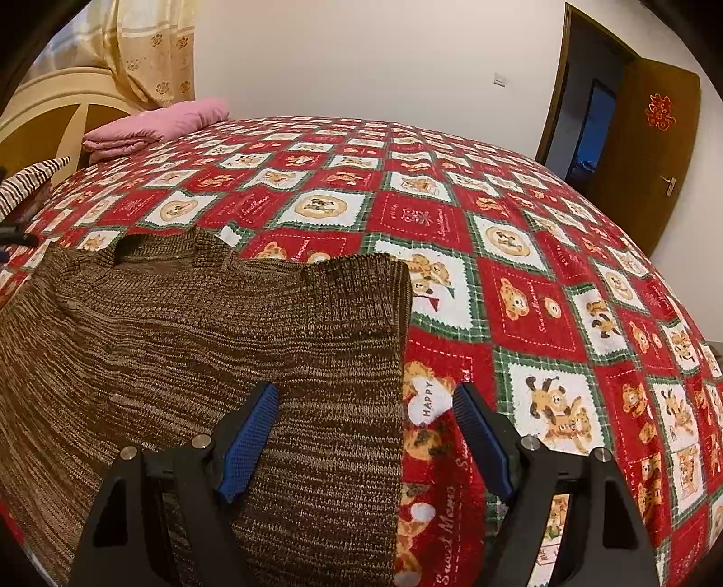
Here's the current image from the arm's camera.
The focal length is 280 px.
Give the depth of pixel (181, 300) relative to the camera. (in inches) Format: JSON
Answer:
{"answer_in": 5.7}
Compared with pixel (362, 139), is pixel (247, 290) closer to the camera? Format: JSON
Answer:
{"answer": true}
For pixel (383, 154) and pixel (591, 314), which is farther from the camera? Format: JSON
Answer:
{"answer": "pixel (383, 154)"}
